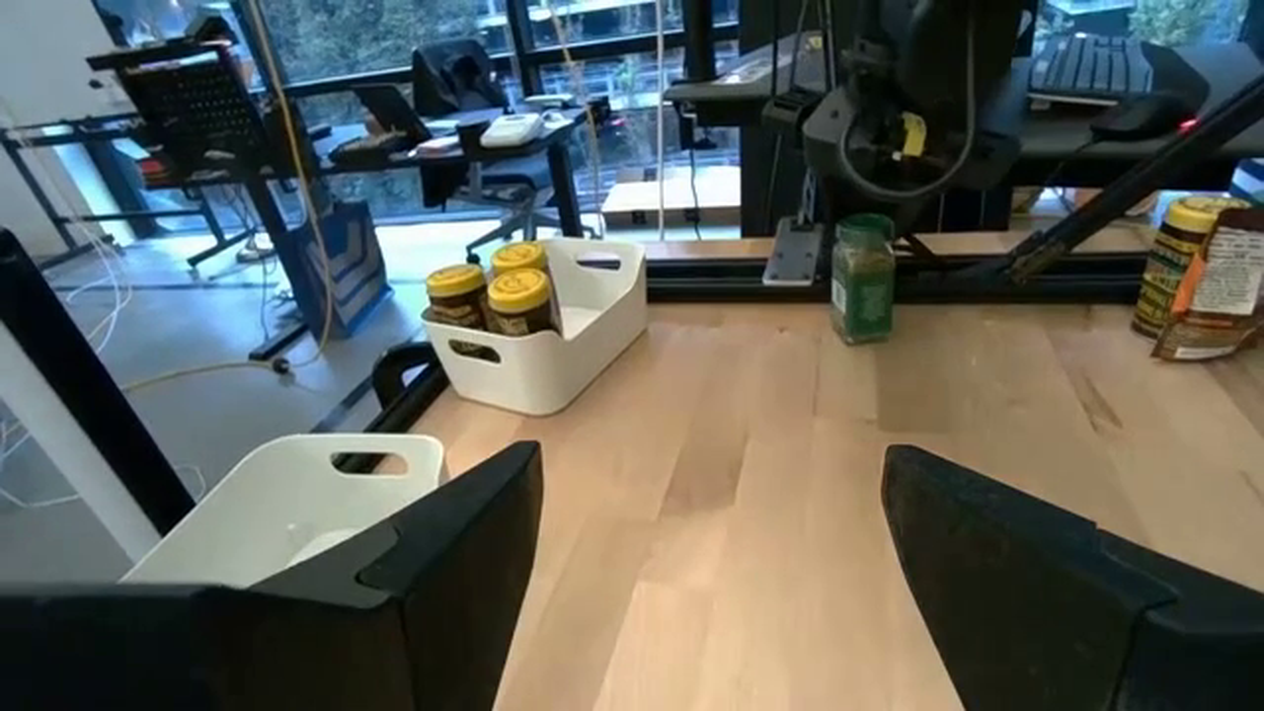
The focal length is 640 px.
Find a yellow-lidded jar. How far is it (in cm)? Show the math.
Pixel: (520, 293)
Edges: (516, 271), (524, 334)
Size in the image = sqrt((524 - 516)^2 + (334 - 271)^2) = 64 px
Actual size: about 5.1 cm
Depth = focal length * actual size / size in the image = 640 * 5.1 / 64 = 51.0 cm
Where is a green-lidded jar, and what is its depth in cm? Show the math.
Pixel: (862, 285)
Edges: (863, 214), (863, 342)
Size in the image = 342 - 214 = 128 px
Actual size: about 11.0 cm
Depth = focal length * actual size / size in the image = 640 * 11.0 / 128 = 55.0 cm
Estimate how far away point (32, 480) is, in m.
2.096
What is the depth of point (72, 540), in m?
1.817
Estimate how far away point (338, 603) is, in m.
0.054
